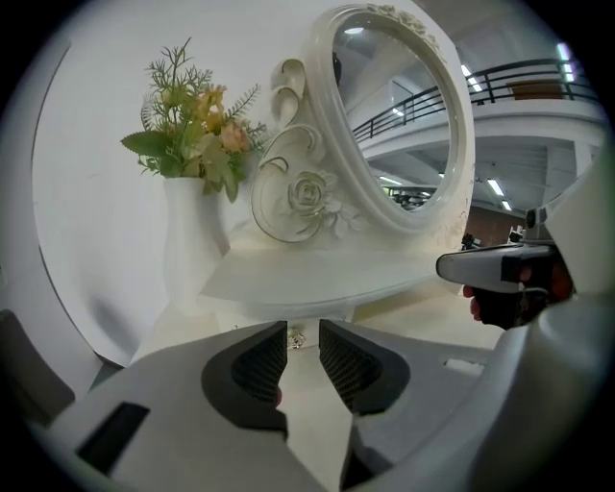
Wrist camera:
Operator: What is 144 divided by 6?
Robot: 24
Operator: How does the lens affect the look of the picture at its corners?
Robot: The wide fisheye lens leaves the corners dark and makes straight lines look curved.
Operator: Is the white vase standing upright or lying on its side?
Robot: Standing upright
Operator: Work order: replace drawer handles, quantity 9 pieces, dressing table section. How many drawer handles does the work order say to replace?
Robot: 9 pieces
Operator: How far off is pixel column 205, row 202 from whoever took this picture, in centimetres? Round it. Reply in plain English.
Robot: Its depth is about 22 centimeters.
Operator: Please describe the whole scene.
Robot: A white dressing table with an ornate oval mirror and carved floral decoration stands against a pale wall, with a white vase of flowers on the left. Gripper jaws with black ridged pads fill the bottom of the view, and another device with a hand is visible on the right. Behind it is a large indoor space with an upper level and railings.
